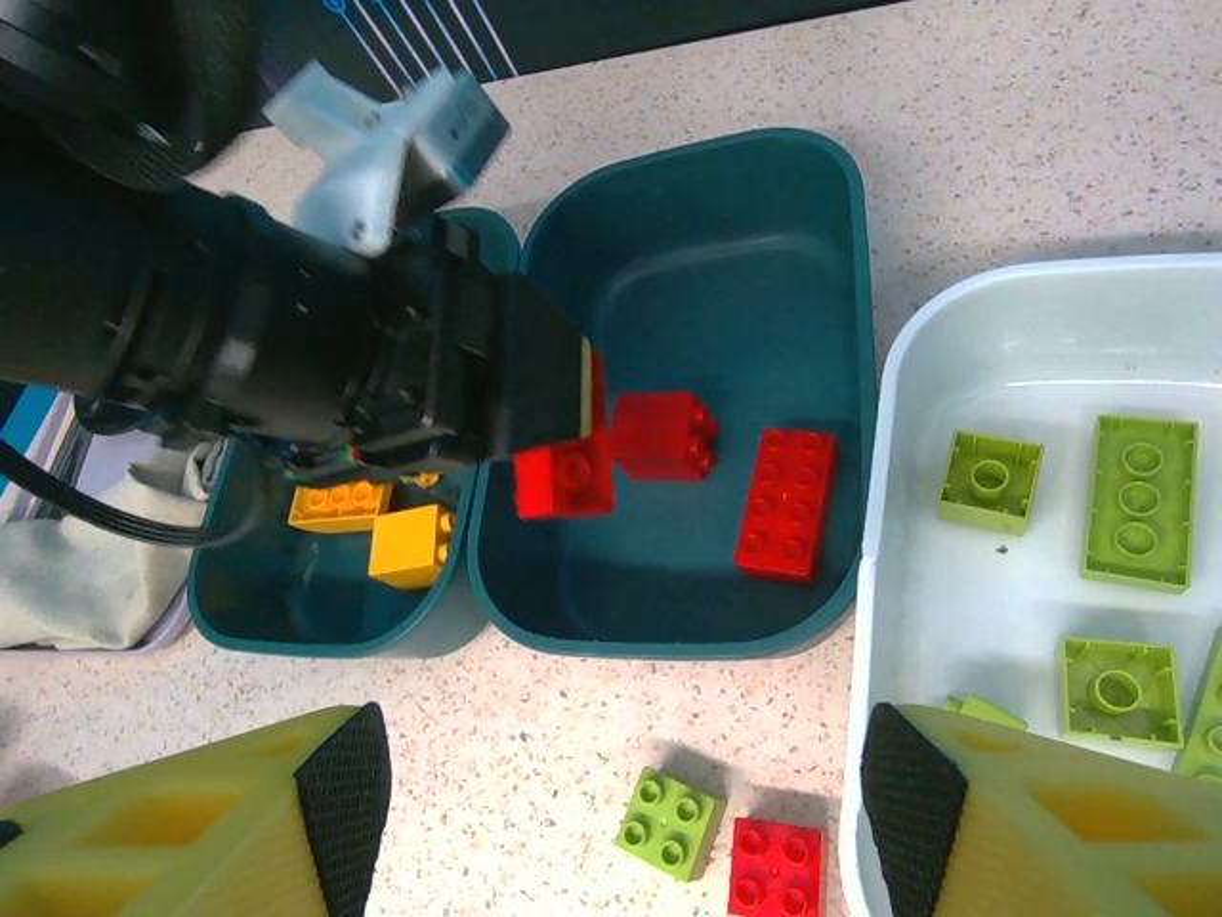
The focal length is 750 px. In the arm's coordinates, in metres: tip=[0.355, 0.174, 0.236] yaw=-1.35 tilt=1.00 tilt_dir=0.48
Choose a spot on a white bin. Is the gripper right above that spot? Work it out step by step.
White bin: at (993, 363)
Going straight down, the gripper lands at: (846, 822)
Gap right in the image ≈ 0.086 m
Gap up in the image ≈ 0.162 m
Image right, in the arm's axes = (cos(yaw), sin(yaw)) = (cos(-1.35), sin(-1.35)) = (0.219, -0.976)
Image up, in the arm's axes = (-sin(yaw), cos(yaw)) = (0.976, 0.219)
Move = gap right × image right + gap up × image up = 0.086 × (0.219, -0.976) + 0.162 × (0.976, 0.219) = (0.177, -0.048) m
Goal = tip + move = (0.355, 0.174) + (0.177, -0.048) = (0.532, 0.126) m
Length of the move = √(0.177² + (-0.048)²) = 0.183 m
Lined up (within 0.02 m)? 0.183 ≥ 0.02, so no
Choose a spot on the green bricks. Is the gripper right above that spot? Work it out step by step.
Green bricks: at (1138, 501)
Going straight down, the gripper lands at: (846, 822)
Gap right in the image ≈ 0.121 m
Gap up in the image ≈ 0.102 m
Image right, in the arm's axes = (cos(yaw), sin(yaw)) = (cos(-1.35), sin(-1.35)) = (0.219, -0.976)
Image up, in the arm's axes = (-sin(yaw), cos(yaw)) = (0.976, 0.219)
Move = gap right × image right + gap up × image up = 0.121 × (0.219, -0.976) + 0.102 × (0.976, 0.219) = (0.126, -0.096) m
Goal = tip + move = (0.355, 0.174) + (0.126, -0.096) = (0.481, 0.078) m
Length of the move = √(0.126² + (-0.096)²) = 0.158 m
Lined up (within 0.02 m)? 0.158 ≥ 0.02, so no
